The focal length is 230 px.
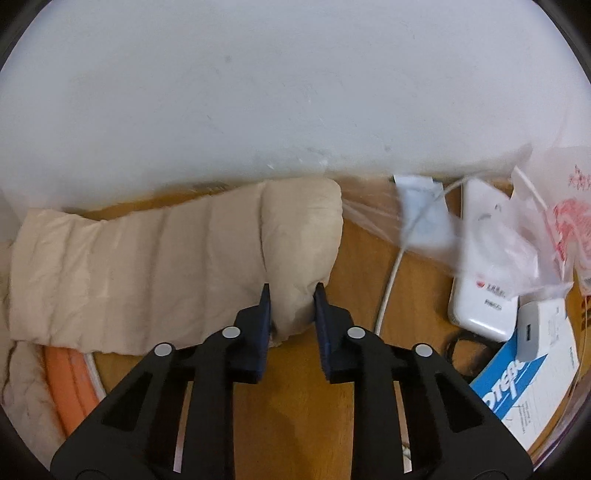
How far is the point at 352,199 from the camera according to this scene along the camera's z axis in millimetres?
178

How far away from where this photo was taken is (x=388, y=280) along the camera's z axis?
0.143 m

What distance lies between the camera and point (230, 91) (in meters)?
0.129

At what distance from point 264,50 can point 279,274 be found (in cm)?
13.4

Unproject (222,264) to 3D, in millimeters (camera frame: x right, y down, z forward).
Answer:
(-45, 18, 142)

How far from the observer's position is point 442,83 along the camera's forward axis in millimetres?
105

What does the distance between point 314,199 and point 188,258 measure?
9.8 cm

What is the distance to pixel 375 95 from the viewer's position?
12.6 cm

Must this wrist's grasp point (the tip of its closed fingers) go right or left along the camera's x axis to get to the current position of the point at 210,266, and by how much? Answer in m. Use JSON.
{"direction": "left", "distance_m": 0.056}

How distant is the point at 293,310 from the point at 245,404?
0.076m

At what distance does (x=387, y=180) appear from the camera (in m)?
0.184

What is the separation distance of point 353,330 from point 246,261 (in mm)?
81

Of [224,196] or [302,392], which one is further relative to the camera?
[224,196]

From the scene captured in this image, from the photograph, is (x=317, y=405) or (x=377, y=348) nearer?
(x=377, y=348)

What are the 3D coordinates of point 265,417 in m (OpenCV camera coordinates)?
(-0.016, 0.112, 0.106)

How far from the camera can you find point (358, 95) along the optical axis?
0.419 feet

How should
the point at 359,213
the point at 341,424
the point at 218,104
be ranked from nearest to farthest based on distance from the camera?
the point at 341,424 → the point at 218,104 → the point at 359,213

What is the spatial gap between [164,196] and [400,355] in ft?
0.775

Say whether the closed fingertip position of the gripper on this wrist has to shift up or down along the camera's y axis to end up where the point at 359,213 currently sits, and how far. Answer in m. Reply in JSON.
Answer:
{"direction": "up", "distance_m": 0.055}

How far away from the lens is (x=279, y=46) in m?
0.099

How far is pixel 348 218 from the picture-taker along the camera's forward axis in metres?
0.170

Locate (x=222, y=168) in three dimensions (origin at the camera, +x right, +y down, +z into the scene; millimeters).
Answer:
(-64, -63, 195)

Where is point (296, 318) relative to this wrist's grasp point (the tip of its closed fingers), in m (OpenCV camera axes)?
(0.001, 0.004, -0.022)

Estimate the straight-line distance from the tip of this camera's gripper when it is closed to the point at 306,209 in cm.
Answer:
5.3

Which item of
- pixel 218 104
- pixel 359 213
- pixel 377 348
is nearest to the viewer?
pixel 377 348

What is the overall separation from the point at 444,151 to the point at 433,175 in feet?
0.103

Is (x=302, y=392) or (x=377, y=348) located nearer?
(x=377, y=348)
